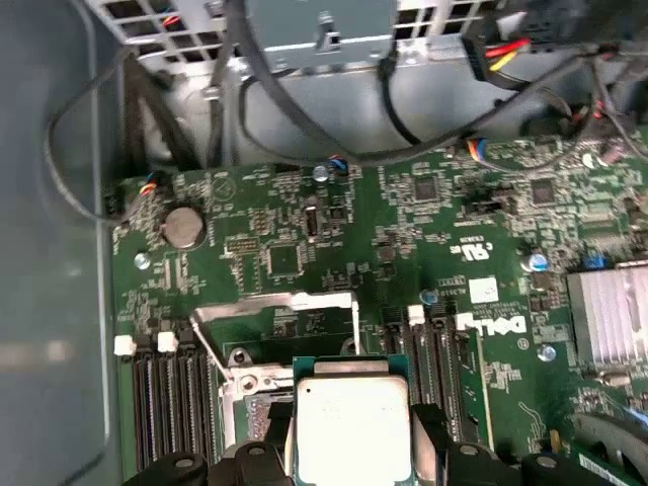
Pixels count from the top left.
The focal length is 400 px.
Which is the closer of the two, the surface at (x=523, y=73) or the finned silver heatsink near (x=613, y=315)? The finned silver heatsink near (x=613, y=315)
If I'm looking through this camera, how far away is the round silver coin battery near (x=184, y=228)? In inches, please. Approx. 7.8 inches
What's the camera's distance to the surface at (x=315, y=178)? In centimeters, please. Approx. 20.3 centimeters
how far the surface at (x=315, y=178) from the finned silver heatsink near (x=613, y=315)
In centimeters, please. Approx. 15.4 centimeters
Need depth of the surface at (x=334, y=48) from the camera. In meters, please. Approx. 0.127 meters
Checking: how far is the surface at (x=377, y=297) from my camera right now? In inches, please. Approx. 7.8 inches
